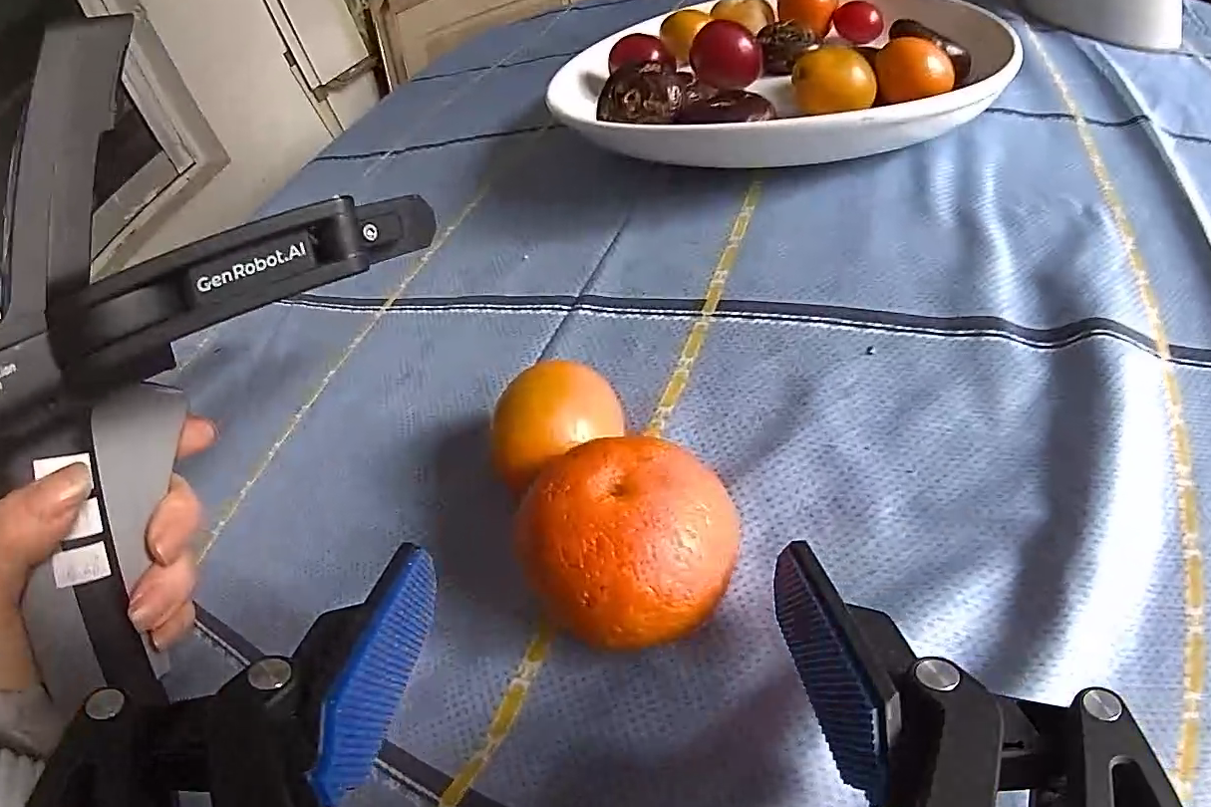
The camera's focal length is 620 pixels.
### The orange at <628, 532> — how wide is it in reality, in inches?
1.7 in

### Between the plate and the orange at <628, 532>, which is further from where the shot was taken?
the plate

### How far into the scene is the blue checked cloth, counting from the camera, in inches?
5.5 in

